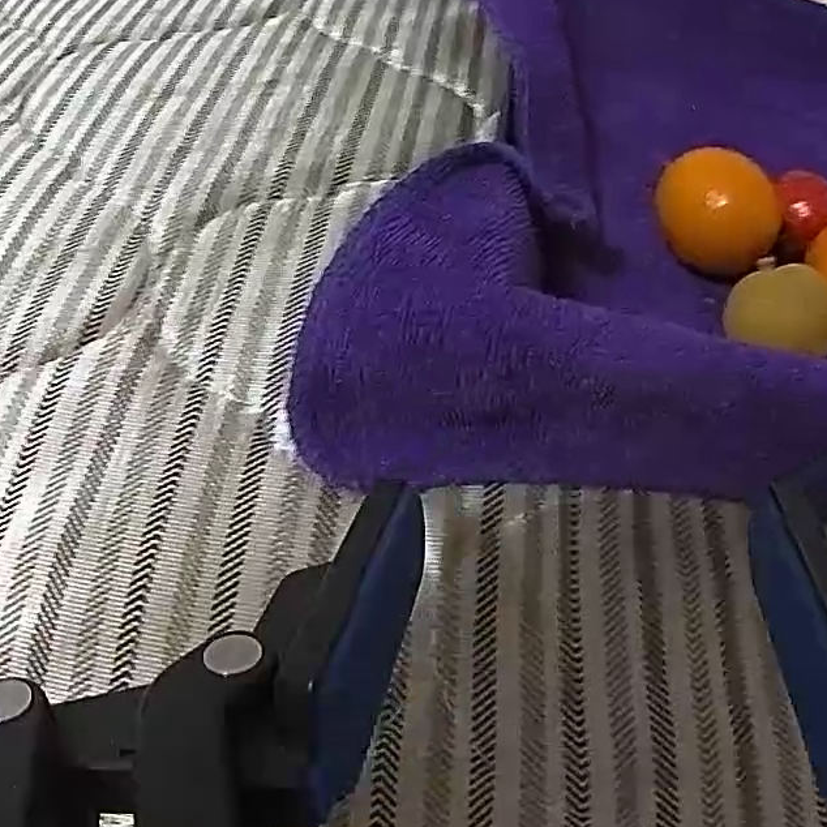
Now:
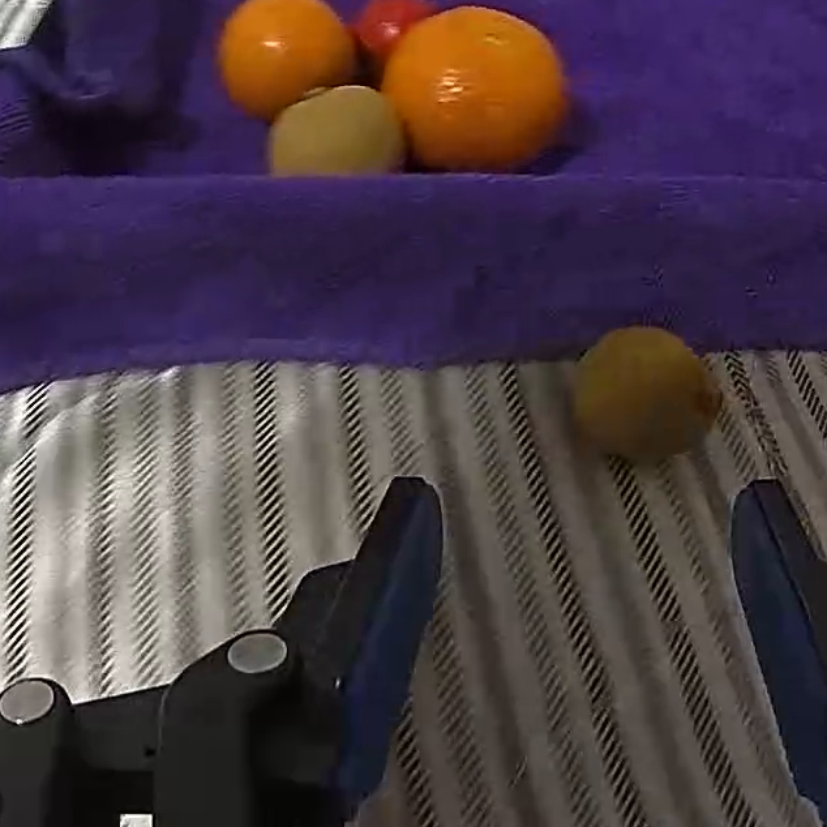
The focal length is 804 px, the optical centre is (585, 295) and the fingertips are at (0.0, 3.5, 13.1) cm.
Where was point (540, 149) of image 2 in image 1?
out of view
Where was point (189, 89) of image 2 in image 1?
[606, 214]
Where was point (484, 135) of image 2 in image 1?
out of view
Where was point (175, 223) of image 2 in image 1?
[692, 374]
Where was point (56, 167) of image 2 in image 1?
[543, 282]
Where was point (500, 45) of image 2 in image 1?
out of view
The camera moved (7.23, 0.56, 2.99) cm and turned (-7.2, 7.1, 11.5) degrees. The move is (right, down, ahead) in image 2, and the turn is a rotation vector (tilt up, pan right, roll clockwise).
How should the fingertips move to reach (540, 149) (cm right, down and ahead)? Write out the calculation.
Same point in image 1: out of view, so can't triangulate
Depth ≈ 17.8 cm
Right of the camera = (x − centre x) × depth ÷ focal length = (540 − 585) × 17.8 ÷ 804 = -1.0 cm
Down from the camera = (y − centre y) × depth ÷ focal length = (149 − 295) × 17.8 ÷ 804 = -3.2 cm
Offset = (right, down, depth) − fingertips = (-1.0, -3.2, 17.8) − (0.0, 3.5, 13.1) = (-1.0, -6.7, 4.7) cm
Would closing now pinch that exact spot? no
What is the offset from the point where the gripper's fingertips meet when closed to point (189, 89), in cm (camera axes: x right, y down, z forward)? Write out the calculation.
Same point in image 1: (606, 214)
Lens distortion: too large to triangulate
Depth ≈ 18.2 cm
Right of the camera ≈ -10.1 cm
Down from the camera ≈ -5.2 cm
Offset = (right, down, depth) − fingertips = (-10.1, -5.2, 18.2) − (0.0, 3.5, 13.1) = (-10.1, -8.7, 5.1) cm
Would closing now pinch that exact spot? no
